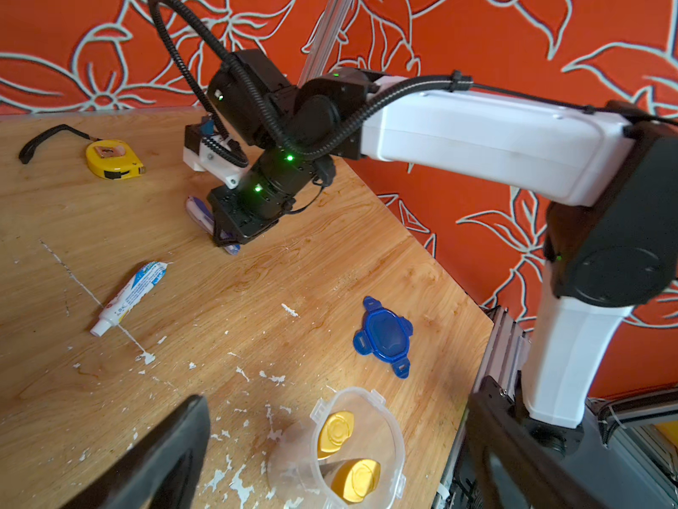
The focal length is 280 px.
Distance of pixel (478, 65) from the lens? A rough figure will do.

approximately 549 mm

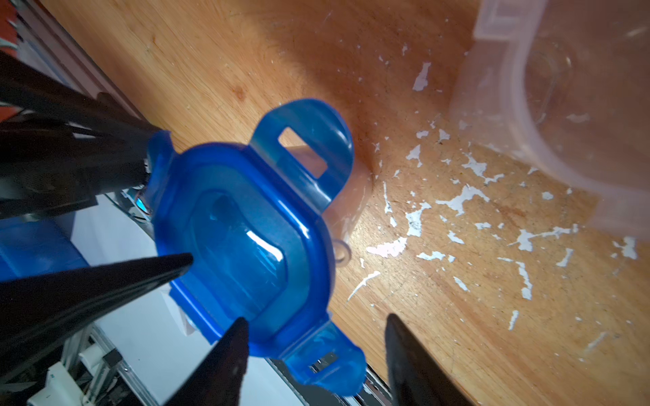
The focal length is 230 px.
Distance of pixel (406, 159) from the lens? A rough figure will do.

approximately 194 mm

